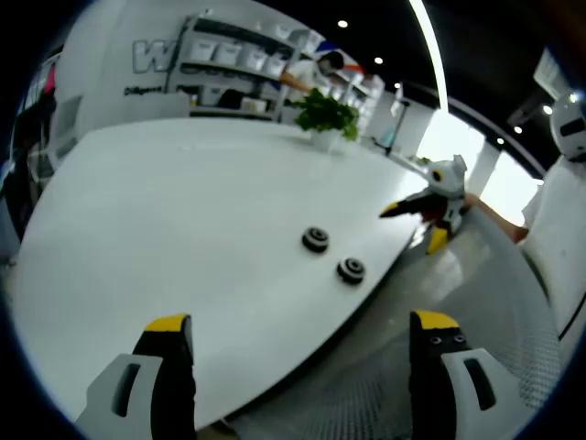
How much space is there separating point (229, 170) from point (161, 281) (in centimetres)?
31.6

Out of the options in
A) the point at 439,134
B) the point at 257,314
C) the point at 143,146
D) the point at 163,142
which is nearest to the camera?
the point at 257,314

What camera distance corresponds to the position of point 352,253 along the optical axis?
0.30 metres

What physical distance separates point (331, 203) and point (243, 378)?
366 mm

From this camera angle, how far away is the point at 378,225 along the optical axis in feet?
1.32

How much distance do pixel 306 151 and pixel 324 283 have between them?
59.7 centimetres

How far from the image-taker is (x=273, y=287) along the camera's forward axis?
8.44 inches

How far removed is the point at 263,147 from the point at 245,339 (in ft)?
2.02

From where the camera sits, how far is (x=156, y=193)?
0.930 ft

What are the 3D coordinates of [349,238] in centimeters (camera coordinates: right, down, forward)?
(8.8, 2.4, 33.0)

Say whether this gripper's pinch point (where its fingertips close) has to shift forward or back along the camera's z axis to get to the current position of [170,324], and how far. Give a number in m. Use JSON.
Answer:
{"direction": "back", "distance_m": 0.039}

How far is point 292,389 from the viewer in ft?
0.45

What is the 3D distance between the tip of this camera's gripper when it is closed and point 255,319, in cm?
8.5

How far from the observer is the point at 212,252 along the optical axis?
229mm

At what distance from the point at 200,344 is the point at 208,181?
30.9 centimetres

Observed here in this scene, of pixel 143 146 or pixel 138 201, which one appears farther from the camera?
pixel 143 146

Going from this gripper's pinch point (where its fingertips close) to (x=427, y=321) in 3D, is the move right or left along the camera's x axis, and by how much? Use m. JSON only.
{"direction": "right", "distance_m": 0.067}

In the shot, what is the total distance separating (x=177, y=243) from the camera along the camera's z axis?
0.22m

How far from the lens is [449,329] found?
2.64 inches

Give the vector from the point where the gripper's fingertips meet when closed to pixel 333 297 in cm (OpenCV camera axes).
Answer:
(4.0, 3.0, 10.9)

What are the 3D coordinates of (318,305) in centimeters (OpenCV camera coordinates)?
(2.3, 9.3, 21.0)

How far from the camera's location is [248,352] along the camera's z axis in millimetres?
147

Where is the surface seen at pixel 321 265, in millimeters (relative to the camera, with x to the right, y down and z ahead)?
(32, 56, 263)

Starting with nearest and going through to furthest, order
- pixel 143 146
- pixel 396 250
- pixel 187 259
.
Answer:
pixel 187 259, pixel 396 250, pixel 143 146

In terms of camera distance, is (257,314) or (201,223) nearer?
(257,314)

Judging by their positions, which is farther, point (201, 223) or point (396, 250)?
point (396, 250)

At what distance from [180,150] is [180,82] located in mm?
2294
